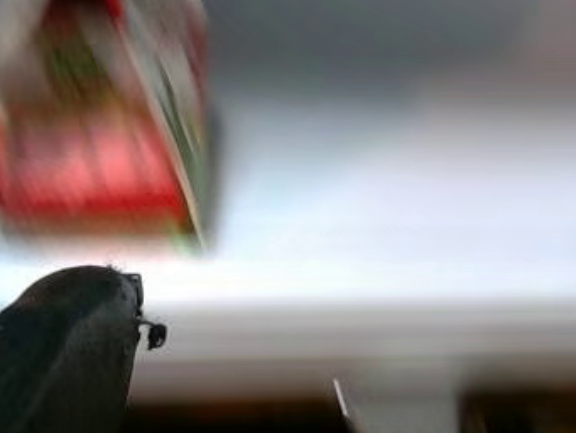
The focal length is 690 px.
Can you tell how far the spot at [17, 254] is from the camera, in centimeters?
About 19.6cm.
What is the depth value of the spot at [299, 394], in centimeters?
20.9cm or so.
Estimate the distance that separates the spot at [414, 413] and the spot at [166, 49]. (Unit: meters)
I get 0.131m.
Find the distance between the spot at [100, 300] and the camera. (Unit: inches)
3.3in.
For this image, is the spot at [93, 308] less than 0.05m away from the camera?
no
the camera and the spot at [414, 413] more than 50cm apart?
no
